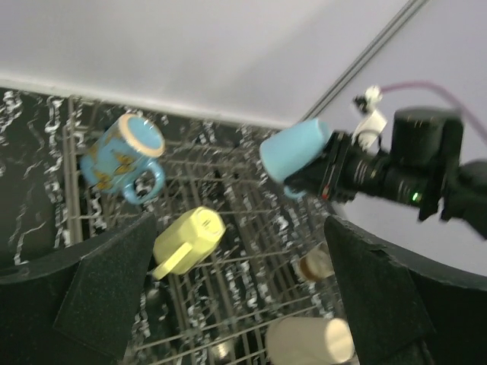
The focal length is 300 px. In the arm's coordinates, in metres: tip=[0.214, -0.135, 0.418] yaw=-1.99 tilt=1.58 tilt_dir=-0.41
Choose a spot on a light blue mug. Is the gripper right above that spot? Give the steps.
Light blue mug: at (127, 151)
Where the gripper would land: (97, 360)
Offset right in the image ≈ -0.063 m (measured parallel to the ground, though from here the point appears right of the landing spot)
Offset up in the image ≈ 0.241 m
Image right, in the arm's axes = (cos(yaw), sin(yaw)) = (cos(-1.99), sin(-1.99)) = (-0.407, -0.913)
Image up, in the arm's axes = (-sin(yaw), cos(yaw)) = (0.913, -0.407)
Move = offset right × image right + offset up × image up = -0.063 × (-0.407, -0.913) + 0.241 × (0.913, -0.407) = (0.246, -0.041) m
Goal = tip + move = (0.214, -0.135) + (0.246, -0.041) = (0.460, -0.176) m
Distance to move = √(0.246² + (-0.041)²) = 0.249 m
Lined up (within 0.02 m)? 0.249 ≥ 0.02, so no
